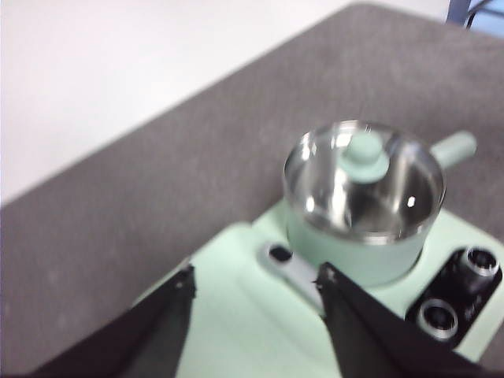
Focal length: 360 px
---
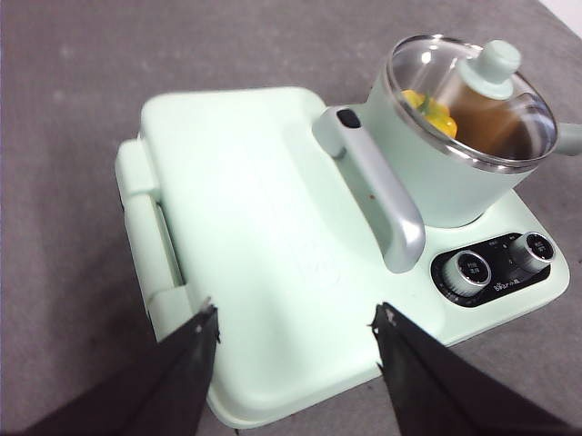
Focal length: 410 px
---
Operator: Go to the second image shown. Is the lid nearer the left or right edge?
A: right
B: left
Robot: A
